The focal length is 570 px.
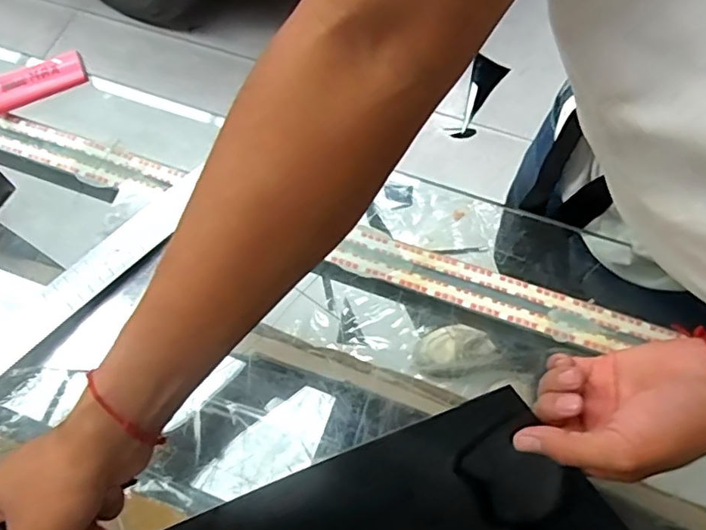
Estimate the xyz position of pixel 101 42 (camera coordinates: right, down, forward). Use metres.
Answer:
(-0.728, -0.646, 1.644)

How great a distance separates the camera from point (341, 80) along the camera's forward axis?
27.3cm

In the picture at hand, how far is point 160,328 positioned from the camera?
30.5cm

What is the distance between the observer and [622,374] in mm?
391

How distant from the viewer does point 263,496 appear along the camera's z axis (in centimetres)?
38.4

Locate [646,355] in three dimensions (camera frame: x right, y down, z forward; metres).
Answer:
(0.197, 0.061, 0.380)

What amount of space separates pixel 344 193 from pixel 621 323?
0.888 ft

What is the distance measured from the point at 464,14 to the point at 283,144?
0.344 ft

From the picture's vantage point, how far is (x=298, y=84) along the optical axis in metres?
0.274

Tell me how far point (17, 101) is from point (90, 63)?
46.63 inches

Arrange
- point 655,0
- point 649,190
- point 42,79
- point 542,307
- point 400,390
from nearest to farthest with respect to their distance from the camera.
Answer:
point 655,0 → point 649,190 → point 542,307 → point 42,79 → point 400,390

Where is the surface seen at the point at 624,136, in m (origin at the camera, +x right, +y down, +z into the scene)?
(0.143, -0.067, 0.298)

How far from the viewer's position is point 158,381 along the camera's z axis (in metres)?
0.315

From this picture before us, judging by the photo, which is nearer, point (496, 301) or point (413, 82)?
point (413, 82)

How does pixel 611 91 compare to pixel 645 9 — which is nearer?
pixel 645 9

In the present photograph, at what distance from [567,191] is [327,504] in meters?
0.336

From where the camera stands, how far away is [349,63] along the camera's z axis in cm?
27.1

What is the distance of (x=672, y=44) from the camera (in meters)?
0.248

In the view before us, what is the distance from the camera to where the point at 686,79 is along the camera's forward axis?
0.251m

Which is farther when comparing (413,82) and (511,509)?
(511,509)

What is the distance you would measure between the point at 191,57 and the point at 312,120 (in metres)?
1.639

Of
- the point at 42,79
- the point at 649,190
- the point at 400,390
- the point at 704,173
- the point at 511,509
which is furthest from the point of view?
the point at 400,390

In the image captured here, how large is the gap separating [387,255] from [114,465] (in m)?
0.254
